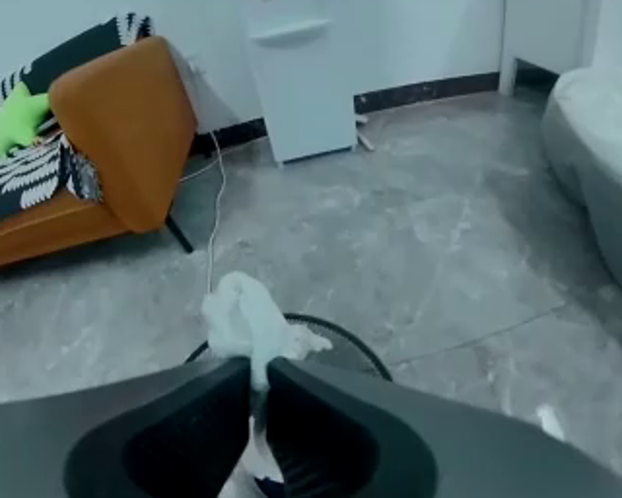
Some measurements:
Which one is more distant from the lens: the spot @ (x=243, y=314) or point (x=399, y=156)?
point (x=399, y=156)

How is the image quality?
Slightly blurry, with a cool bluish-green tint

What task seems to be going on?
The gripper seems to be dropping a crumpled white item into a round black-rimmed bin.

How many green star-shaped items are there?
Just one

what is distance of point (x=488, y=226) to the camera
Measure in centimetres. A rough figure will do. Spell it out.
sixty-nine centimetres

Need depth of point (x=121, y=343) from the camera. Measure in centimetres. A rough figure will do. Spell it out.
sixty centimetres

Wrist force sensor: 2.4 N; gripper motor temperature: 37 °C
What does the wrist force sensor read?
The wrist force sensor reads 2.4 N.

